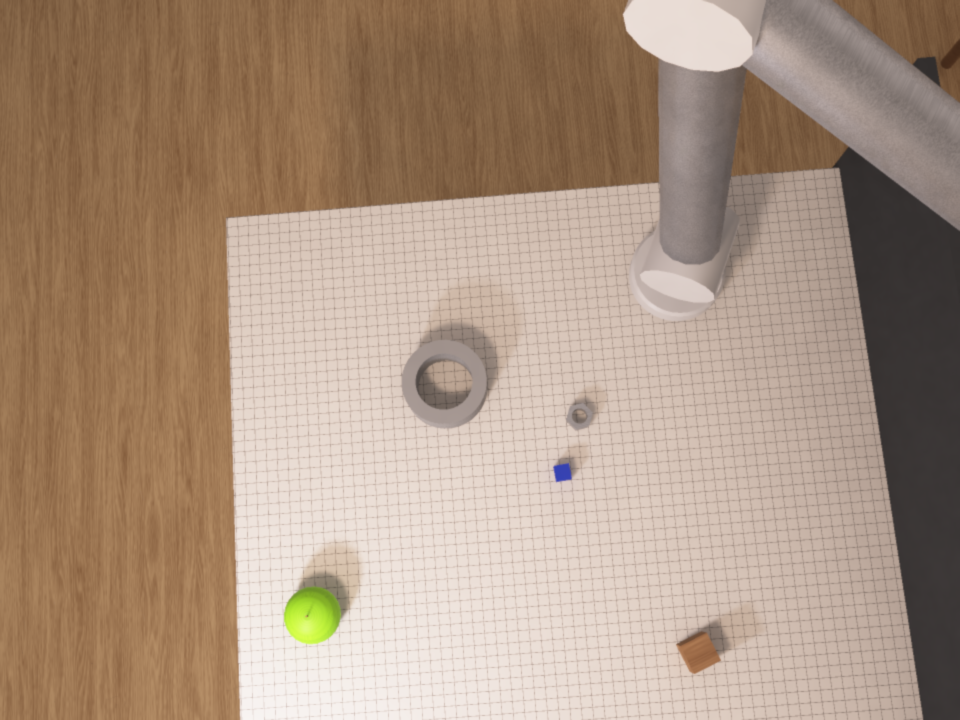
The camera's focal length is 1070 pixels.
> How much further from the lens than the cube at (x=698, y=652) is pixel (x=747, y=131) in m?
Around 1.09 m
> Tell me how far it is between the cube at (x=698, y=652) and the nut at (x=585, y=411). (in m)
Around 0.34 m
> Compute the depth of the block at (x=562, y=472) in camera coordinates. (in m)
Around 1.42 m
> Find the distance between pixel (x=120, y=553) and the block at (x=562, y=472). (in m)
Around 1.27 m
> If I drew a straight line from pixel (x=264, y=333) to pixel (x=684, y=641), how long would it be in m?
Around 0.70 m
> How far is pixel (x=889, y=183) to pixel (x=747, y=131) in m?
Around 1.15 m
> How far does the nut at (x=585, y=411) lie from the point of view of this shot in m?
Around 1.44 m
